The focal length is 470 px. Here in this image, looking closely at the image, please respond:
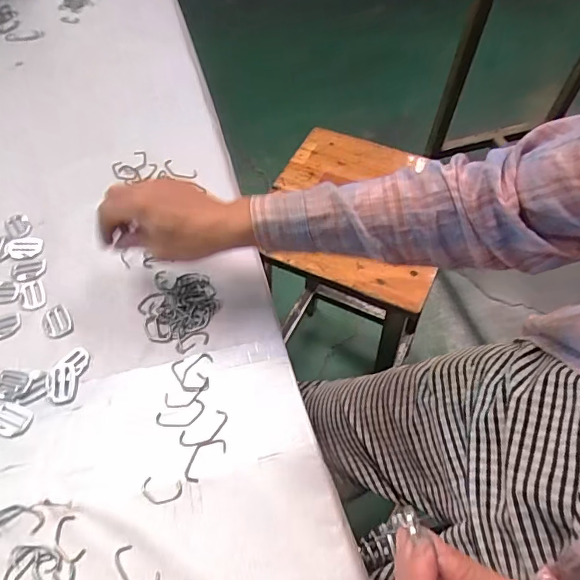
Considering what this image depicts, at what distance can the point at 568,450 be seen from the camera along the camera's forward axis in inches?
13.76

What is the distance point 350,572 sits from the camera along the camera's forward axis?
0.337 metres

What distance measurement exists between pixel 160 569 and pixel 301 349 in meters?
0.949

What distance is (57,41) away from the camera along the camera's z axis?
0.705 meters

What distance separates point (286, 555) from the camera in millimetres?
342

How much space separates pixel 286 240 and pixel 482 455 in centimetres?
25.9

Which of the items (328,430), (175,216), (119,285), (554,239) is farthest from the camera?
(328,430)

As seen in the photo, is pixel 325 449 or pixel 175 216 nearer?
pixel 175 216

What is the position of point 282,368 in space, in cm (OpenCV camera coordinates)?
(-0.7, 7.0, 42.0)

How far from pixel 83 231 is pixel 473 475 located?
1.508 ft

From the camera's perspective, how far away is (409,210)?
1.188 feet

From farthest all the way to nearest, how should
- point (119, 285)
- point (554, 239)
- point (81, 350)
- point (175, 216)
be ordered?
point (119, 285), point (81, 350), point (175, 216), point (554, 239)

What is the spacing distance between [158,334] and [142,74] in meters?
0.417

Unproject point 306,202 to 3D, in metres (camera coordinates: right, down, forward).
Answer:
(0.013, -0.071, 0.376)

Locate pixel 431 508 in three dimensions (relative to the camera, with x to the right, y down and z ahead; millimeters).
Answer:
(150, 231, 504)

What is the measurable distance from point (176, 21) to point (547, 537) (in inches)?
31.57

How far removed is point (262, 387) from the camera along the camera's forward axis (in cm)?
40.9

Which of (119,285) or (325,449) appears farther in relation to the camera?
(325,449)

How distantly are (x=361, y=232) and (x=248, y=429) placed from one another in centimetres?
18.7

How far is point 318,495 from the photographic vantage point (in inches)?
14.38

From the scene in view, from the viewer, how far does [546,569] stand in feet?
1.128

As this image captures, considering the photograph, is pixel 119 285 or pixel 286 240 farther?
pixel 119 285

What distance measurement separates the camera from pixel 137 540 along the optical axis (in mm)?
347
